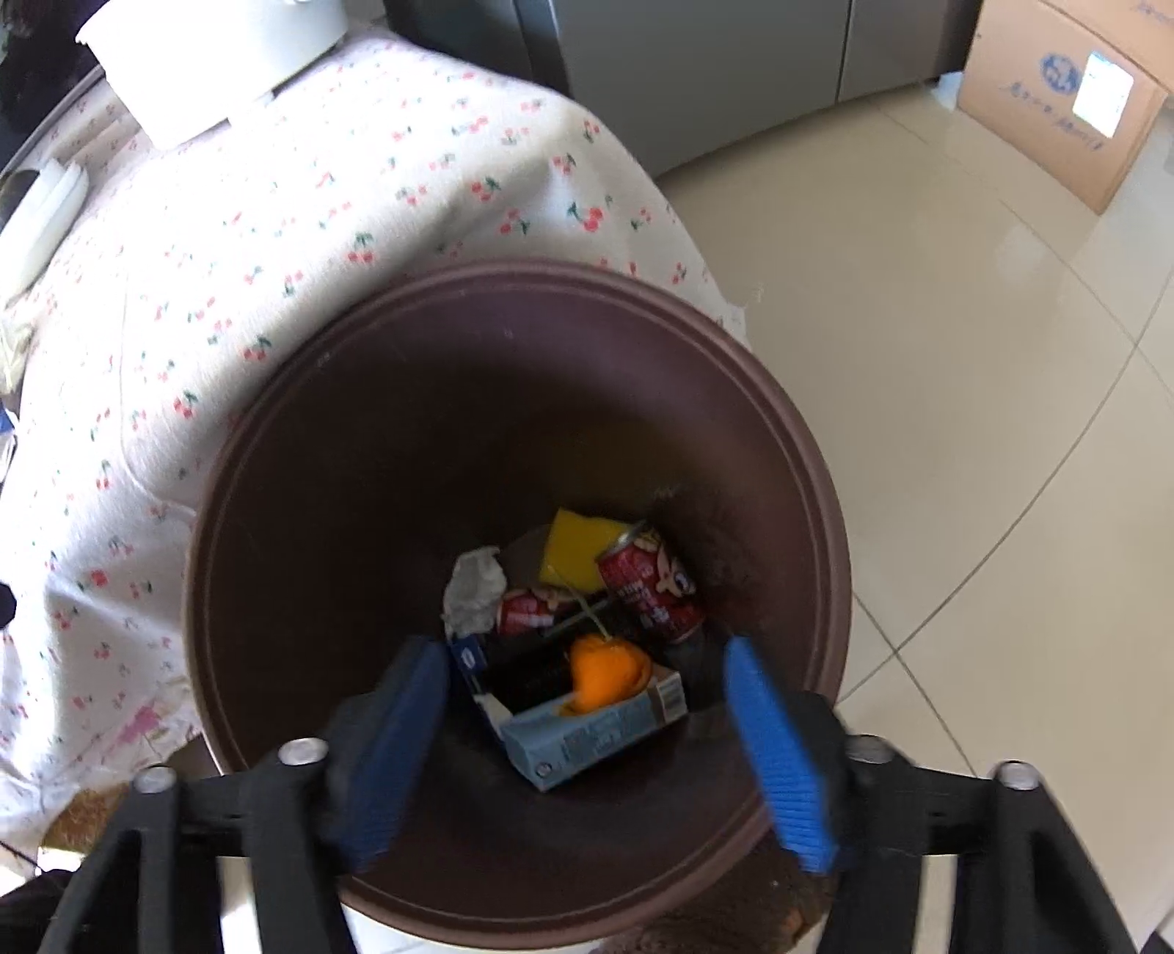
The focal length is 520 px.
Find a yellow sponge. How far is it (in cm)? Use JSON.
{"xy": [577, 538], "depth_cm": 40.2}
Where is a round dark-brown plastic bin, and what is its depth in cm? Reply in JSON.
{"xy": [470, 402], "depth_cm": 26.1}
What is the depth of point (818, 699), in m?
0.085
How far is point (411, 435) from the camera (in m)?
0.259
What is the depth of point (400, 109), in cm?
21.8
